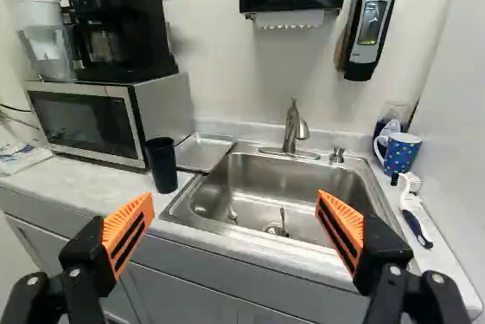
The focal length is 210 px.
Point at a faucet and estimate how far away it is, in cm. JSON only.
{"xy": [298, 130], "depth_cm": 66.4}
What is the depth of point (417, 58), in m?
0.70
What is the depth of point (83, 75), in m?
0.71
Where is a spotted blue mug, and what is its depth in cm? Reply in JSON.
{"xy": [402, 149], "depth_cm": 67.6}
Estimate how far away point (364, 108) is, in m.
0.83
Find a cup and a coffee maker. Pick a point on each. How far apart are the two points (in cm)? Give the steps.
Cup: at (160, 149), depth ≈ 60.1 cm
Coffee maker: at (114, 19), depth ≈ 68.6 cm
Gap across the image ≈ 47.4 cm
Depth gap = 68.6 − 60.1 = 8.5 cm
Distance = √(gap across the image² + depth gap²) = √(47.4² + 8.5²) = 48.2 cm
